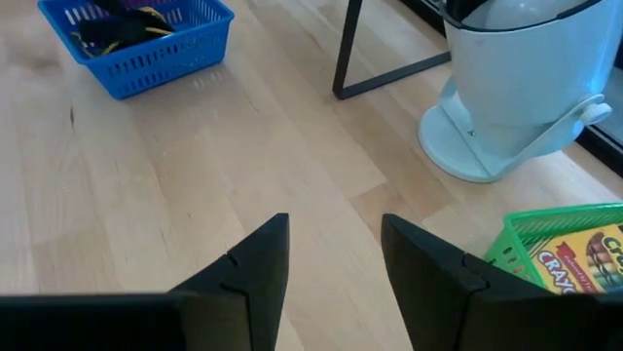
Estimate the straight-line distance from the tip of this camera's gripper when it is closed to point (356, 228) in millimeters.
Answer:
166

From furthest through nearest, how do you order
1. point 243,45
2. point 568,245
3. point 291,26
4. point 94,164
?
point 291,26
point 243,45
point 94,164
point 568,245

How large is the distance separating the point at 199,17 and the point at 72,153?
0.211 meters

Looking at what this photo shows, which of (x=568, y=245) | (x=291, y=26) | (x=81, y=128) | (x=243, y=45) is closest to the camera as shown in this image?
(x=568, y=245)

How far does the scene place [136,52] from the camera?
0.936 ft

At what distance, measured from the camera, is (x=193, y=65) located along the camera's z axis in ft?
1.128

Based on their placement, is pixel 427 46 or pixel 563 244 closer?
pixel 563 244

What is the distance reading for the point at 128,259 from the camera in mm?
233

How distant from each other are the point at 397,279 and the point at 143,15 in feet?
1.220

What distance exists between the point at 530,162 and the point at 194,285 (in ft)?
1.249

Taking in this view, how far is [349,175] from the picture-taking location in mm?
301

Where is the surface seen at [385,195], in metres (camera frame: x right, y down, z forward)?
(0.069, 0.020, 0.293)

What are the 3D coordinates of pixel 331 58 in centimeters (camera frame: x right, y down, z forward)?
(2.6, -14.7, 40.1)

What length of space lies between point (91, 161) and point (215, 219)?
0.126 metres

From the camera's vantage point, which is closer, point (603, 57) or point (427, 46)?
point (603, 57)

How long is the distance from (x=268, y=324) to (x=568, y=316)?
57 millimetres

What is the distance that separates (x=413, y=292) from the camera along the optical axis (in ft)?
0.271

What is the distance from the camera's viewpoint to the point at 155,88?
33.5 centimetres

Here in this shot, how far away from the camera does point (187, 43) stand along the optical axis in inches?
12.45

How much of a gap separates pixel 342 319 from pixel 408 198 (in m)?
0.126

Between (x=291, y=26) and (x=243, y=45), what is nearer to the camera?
(x=243, y=45)

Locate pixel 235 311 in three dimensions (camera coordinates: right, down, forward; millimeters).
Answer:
(-12, 22, 51)

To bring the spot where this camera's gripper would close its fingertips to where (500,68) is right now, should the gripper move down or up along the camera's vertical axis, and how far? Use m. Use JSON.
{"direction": "up", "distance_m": 0.090}

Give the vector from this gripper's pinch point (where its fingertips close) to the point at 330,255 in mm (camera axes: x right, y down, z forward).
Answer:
(5, 47, 144)

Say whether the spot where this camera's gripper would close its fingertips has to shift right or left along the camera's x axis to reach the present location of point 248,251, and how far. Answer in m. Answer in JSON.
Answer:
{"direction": "left", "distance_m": 0.025}

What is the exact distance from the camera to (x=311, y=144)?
1.039 ft

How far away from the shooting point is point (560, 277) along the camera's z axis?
0.236m
